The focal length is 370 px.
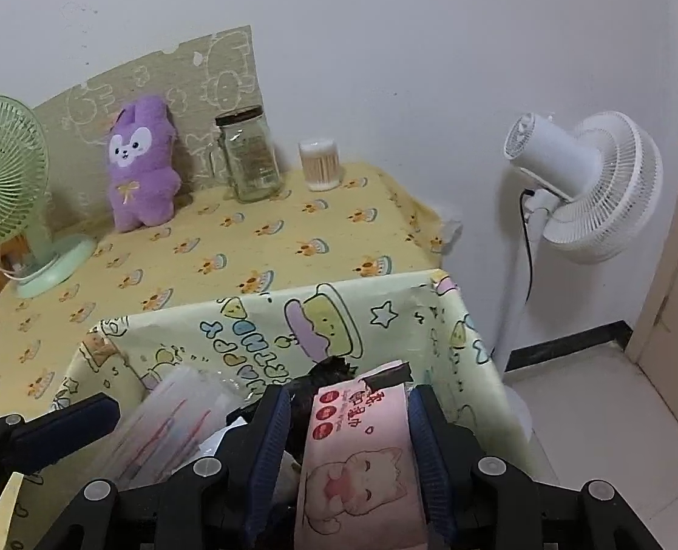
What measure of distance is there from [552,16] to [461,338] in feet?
2.44

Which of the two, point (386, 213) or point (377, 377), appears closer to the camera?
point (377, 377)

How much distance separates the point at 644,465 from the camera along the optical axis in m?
0.69

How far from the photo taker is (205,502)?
6.7cm

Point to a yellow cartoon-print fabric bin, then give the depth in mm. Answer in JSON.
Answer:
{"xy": [205, 332], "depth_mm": 179}

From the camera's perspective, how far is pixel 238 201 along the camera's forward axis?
1.873 feet

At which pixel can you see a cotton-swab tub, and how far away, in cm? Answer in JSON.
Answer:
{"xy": [320, 163], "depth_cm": 53.3}

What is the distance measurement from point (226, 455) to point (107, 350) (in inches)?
5.30

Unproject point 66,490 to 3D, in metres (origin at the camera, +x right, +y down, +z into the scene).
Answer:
(-0.124, 0.093, 0.113)

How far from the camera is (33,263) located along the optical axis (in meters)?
0.48

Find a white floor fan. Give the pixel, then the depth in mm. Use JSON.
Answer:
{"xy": [587, 181], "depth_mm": 502}

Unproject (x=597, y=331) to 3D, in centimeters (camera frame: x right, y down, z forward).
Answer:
(87.2, 17.5, 103.5)

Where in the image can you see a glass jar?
[251,157]

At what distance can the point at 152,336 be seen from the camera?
0.18 metres

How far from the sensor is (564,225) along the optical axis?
550mm

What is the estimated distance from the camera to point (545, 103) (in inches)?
24.22

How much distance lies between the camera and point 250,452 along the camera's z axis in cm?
8.4

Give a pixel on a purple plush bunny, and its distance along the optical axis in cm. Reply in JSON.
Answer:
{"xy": [139, 170], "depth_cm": 51.5}

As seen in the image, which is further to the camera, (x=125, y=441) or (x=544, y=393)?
(x=544, y=393)

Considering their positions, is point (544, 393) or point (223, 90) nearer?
point (223, 90)

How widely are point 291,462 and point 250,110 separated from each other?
497mm

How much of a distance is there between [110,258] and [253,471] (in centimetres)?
53.3
